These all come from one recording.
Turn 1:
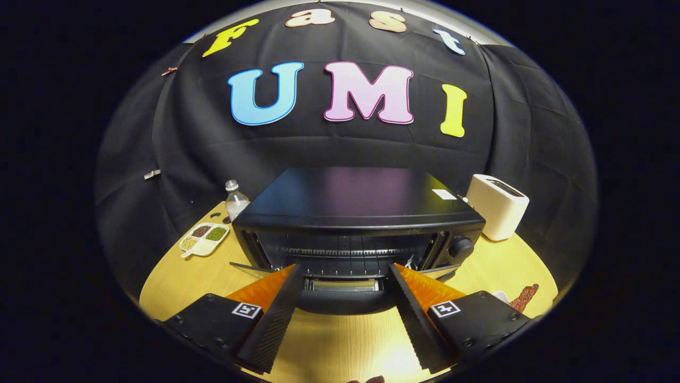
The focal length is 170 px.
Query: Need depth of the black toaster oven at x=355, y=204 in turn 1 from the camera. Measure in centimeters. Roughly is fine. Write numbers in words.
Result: twenty-two centimetres
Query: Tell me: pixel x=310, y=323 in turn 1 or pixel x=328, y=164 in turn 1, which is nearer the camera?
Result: pixel x=310, y=323 in turn 1
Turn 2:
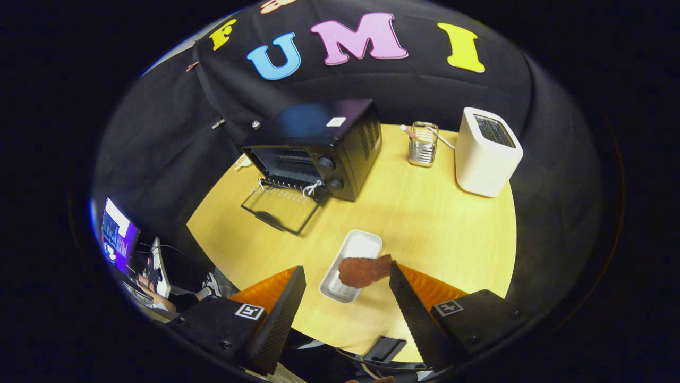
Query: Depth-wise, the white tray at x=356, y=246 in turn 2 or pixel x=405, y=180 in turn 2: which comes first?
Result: the white tray at x=356, y=246 in turn 2
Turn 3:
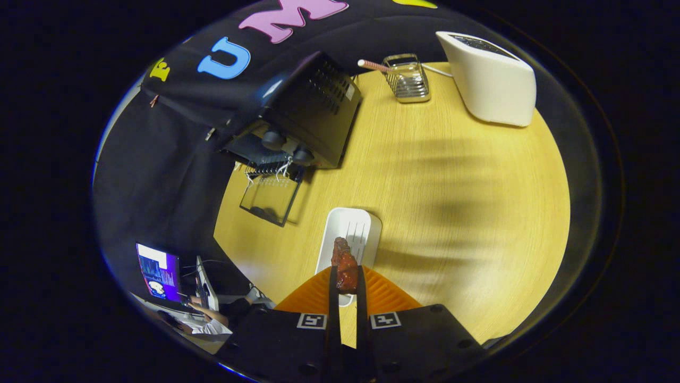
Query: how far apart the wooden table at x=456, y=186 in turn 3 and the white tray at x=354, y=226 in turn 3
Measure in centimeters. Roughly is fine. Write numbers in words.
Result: seventeen centimetres
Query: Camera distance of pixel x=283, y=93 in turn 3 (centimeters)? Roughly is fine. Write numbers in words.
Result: twenty centimetres
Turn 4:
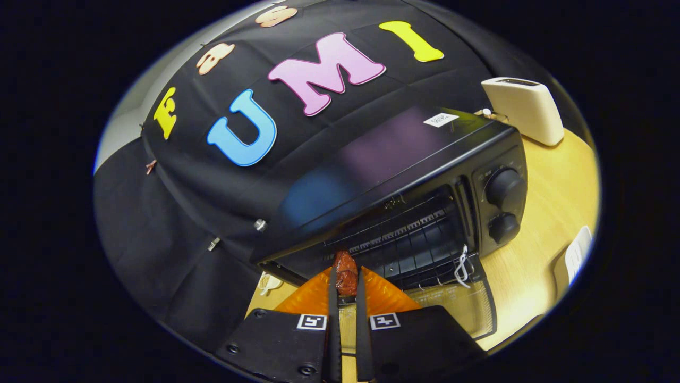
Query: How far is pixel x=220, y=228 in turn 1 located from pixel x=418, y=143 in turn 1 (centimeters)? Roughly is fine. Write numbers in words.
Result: eighty-one centimetres
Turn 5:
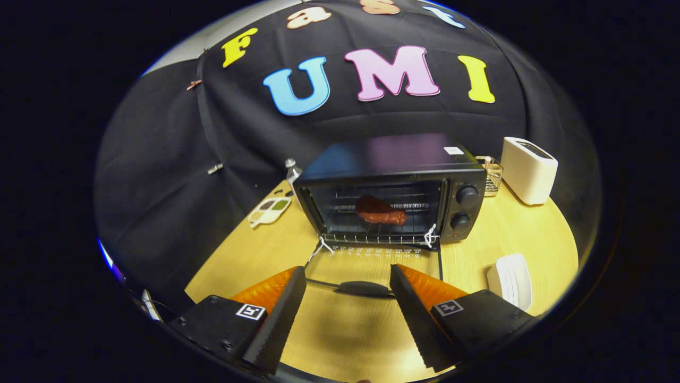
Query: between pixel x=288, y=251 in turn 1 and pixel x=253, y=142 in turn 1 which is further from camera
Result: pixel x=253, y=142 in turn 1
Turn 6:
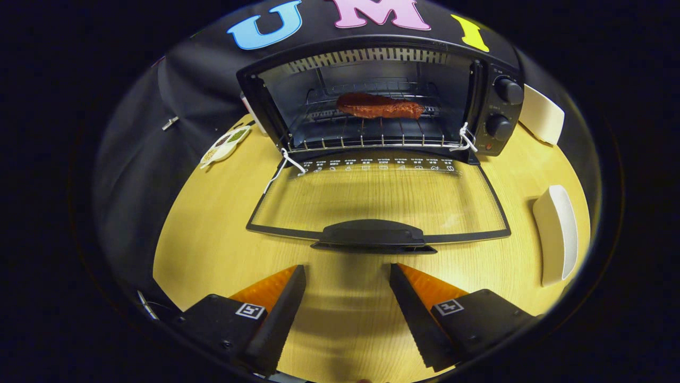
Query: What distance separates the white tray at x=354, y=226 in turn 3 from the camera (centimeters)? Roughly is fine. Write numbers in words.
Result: twenty-seven centimetres
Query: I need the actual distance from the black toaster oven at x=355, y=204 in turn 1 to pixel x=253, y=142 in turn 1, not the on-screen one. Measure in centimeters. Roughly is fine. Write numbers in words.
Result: fifty-nine centimetres
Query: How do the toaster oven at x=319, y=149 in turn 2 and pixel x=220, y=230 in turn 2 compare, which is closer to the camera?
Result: the toaster oven at x=319, y=149 in turn 2
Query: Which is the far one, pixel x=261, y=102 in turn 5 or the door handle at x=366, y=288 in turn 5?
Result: pixel x=261, y=102 in turn 5
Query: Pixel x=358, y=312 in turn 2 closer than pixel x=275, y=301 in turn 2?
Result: no
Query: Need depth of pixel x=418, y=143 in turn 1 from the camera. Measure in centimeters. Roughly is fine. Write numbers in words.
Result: sixty-four centimetres
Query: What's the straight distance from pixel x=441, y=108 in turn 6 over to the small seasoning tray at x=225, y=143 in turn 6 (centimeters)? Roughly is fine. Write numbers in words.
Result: fifty-three centimetres
